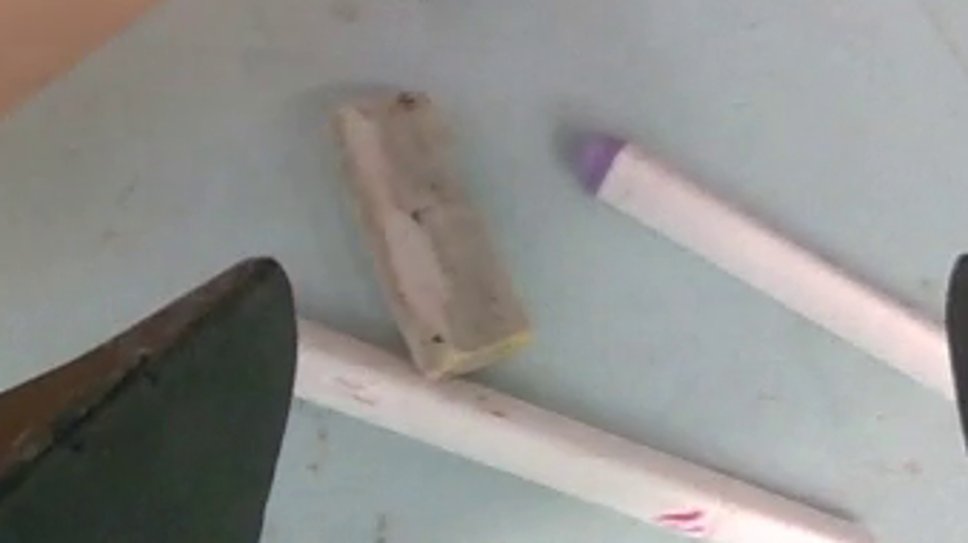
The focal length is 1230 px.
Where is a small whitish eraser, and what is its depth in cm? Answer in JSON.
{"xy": [435, 264], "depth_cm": 22.9}
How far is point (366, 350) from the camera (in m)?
0.227
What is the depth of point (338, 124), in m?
0.242
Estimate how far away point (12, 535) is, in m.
0.082
